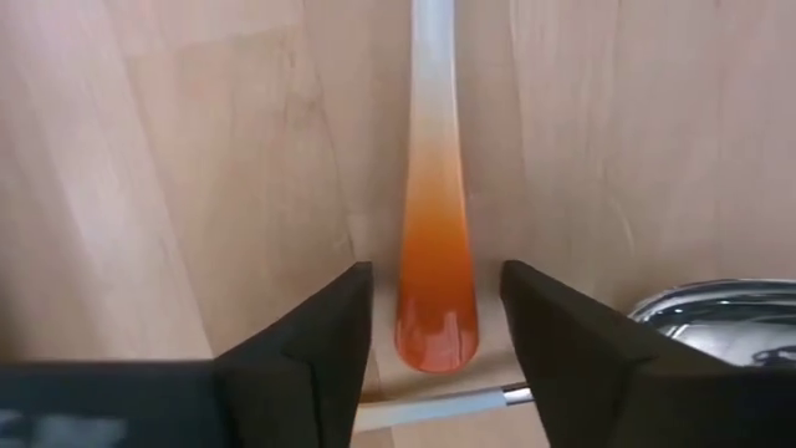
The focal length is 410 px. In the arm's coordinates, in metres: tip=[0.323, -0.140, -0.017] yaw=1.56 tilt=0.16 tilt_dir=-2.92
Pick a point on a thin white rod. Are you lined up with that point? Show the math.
Thin white rod: at (435, 405)
Going straight down, the gripper lands at: (434, 290)
Offset right in the picture ~ 0.000 m
Offset up in the picture ~ -0.028 m
Picture right, in the arm's axes = (cos(yaw), sin(yaw)) = (cos(1.56), sin(1.56)) = (0.011, 1.000)
Picture up, in the arm's axes = (-sin(yaw), cos(yaw)) = (-1.000, 0.011)
Move = offset right * picture right + offset up * picture up = 0.000 * (0.011, 1.000) + (-0.028) * (-1.000, 0.011) = (0.028, 0.000) m
Goal = tip + move = (0.323, -0.140) + (0.028, 0.000) = (0.351, -0.140) m
Length of the move = sqrt(0.028**2 + 0.000**2) = 0.028 m
Lined up (within 0.02 m)? 0.028 >= 0.02, so no
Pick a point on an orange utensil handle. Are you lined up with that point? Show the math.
Orange utensil handle: at (435, 286)
Going straight down, the gripper lands at: (434, 290)
Offset right in the picture ~ -0.001 m
Offset up in the picture ~ 0.007 m
Picture right, in the arm's axes = (cos(yaw), sin(yaw)) = (cos(1.56), sin(1.56)) = (0.011, 1.000)
Picture up, in the arm's axes = (-sin(yaw), cos(yaw)) = (-1.000, 0.011)
Move = offset right * picture right + offset up * picture up = -0.001 * (0.011, 1.000) + 0.007 * (-1.000, 0.011) = (-0.007, -0.001) m
Goal = tip + move = (0.323, -0.140) + (-0.007, -0.001) = (0.316, -0.141) m
Length of the move = sqrt((-0.007)**2 + (-0.001)**2) = 0.007 m
Lined up (within 0.02 m)? 0.007 < 0.02, so yes
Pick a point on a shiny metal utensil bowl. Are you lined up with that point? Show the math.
Shiny metal utensil bowl: at (721, 316)
Going straight down, the gripper lands at: (434, 290)
Offset right in the picture ~ 0.065 m
Offset up in the picture ~ 0.000 m
Picture right, in the arm's axes = (cos(yaw), sin(yaw)) = (cos(1.56), sin(1.56)) = (0.011, 1.000)
Picture up, in the arm's axes = (-sin(yaw), cos(yaw)) = (-1.000, 0.011)
Move = offset right * picture right + offset up * picture up = 0.065 * (0.011, 1.000) + 0.000 * (-1.000, 0.011) = (0.001, 0.065) m
Goal = tip + move = (0.323, -0.140) + (0.001, 0.065) = (0.324, -0.075) m
Length of the move = sqrt(0.001**2 + 0.065**2) = 0.065 m
Lined up (within 0.02 m)? 0.065 >= 0.02, so no
